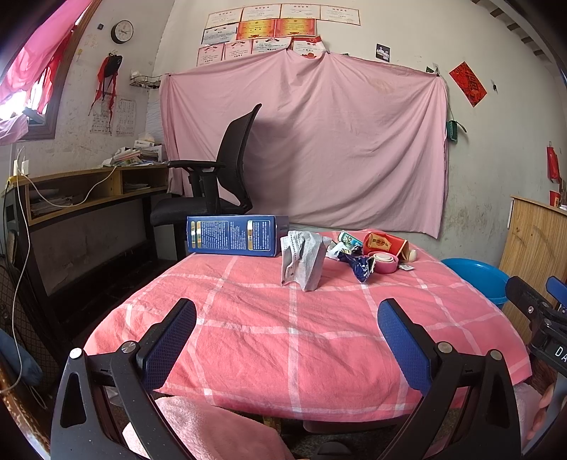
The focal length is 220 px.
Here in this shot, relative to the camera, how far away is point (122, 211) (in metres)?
1.176

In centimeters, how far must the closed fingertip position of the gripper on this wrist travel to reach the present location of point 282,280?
18.6

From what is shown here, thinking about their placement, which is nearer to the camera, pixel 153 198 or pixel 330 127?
pixel 330 127

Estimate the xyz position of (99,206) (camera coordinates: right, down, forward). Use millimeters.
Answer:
(-807, -141, 686)

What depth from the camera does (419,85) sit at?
3.181 feet

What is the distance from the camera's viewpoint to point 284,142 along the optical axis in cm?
120.8

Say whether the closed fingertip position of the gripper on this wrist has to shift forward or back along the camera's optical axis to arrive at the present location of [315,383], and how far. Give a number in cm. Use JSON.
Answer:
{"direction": "forward", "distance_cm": 3.3}

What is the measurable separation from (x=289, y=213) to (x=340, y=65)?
3.411 ft

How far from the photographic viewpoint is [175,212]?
81.5 cm

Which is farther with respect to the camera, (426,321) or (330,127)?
(330,127)

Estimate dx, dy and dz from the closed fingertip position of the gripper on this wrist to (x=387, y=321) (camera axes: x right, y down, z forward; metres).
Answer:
(0.053, 0.007, -0.034)

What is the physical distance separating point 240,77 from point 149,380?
150.9 cm

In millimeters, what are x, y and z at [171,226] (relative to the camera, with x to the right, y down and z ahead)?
(-844, -96, 1480)

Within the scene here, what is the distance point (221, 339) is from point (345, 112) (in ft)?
4.387

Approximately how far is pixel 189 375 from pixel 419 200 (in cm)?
148.9

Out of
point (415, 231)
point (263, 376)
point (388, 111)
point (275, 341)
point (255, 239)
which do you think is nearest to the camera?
point (263, 376)

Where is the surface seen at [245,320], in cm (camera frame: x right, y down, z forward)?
(-4.5, 9.3, 23.3)

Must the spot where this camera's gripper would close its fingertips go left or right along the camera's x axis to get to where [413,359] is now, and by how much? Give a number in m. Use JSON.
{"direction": "right", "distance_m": 0.051}

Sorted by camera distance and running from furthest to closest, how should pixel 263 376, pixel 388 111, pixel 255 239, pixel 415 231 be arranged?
1. pixel 415 231
2. pixel 388 111
3. pixel 255 239
4. pixel 263 376

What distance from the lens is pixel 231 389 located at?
0.169 m

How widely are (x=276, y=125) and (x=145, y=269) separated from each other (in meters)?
1.354

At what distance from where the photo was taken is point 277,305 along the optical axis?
0.866 feet

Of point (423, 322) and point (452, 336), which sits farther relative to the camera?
point (423, 322)

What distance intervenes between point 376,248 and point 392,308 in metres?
0.322

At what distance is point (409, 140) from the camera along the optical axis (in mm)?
1097

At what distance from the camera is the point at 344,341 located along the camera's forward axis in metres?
0.201

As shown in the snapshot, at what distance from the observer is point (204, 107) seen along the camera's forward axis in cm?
114.9
